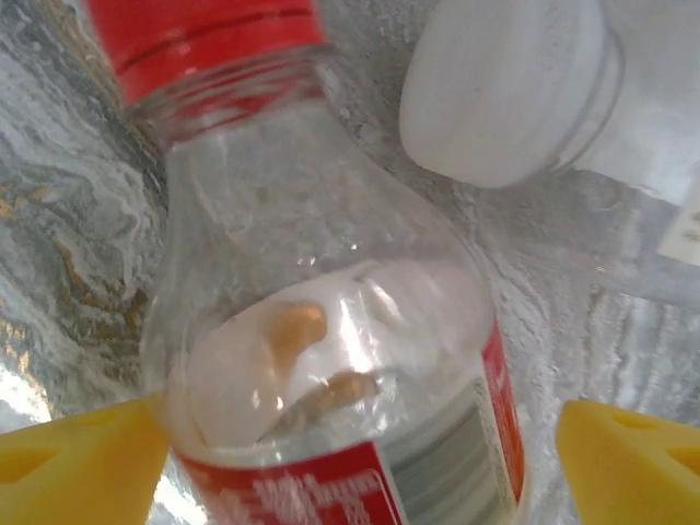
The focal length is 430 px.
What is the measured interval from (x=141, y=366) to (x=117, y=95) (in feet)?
0.20

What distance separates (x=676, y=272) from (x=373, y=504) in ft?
0.50

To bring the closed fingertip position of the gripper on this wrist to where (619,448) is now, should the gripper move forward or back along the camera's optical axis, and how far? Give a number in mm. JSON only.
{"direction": "back", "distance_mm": 21}

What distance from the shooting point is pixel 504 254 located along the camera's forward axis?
0.422ft

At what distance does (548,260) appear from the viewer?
13.5 centimetres

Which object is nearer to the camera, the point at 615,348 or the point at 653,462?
the point at 653,462

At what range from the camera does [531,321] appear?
139 millimetres

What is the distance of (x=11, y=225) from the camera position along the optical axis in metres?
0.09

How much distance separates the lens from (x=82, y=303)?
93 mm

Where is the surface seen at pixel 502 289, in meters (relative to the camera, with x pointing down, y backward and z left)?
(0.008, -0.132, -0.045)

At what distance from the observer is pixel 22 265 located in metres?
0.09

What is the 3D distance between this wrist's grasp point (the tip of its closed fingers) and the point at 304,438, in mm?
33

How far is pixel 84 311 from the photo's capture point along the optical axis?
0.09 metres

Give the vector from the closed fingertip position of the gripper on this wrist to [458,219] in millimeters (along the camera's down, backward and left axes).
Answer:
(-47, -27, -28)

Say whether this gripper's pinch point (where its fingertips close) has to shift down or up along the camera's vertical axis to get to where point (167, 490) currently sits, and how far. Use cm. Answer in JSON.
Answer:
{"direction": "down", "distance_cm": 2.5}

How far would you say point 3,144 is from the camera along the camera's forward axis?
3.20 inches

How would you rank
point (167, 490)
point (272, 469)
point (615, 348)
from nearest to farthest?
point (272, 469) < point (167, 490) < point (615, 348)

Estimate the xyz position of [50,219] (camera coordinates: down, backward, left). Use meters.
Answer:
(-0.009, -0.087, 0.062)

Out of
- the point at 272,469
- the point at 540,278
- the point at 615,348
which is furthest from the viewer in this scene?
the point at 615,348

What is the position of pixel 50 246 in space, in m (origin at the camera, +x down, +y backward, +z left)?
(-0.003, -0.088, 0.063)

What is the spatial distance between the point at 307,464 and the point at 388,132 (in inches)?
3.05

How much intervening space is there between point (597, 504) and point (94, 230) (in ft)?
0.37

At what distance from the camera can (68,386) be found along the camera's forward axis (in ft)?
0.32

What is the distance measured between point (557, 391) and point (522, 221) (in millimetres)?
67

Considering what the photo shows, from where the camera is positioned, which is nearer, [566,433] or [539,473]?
[566,433]

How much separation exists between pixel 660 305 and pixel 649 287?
0.01 m

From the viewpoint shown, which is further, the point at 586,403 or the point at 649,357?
the point at 649,357
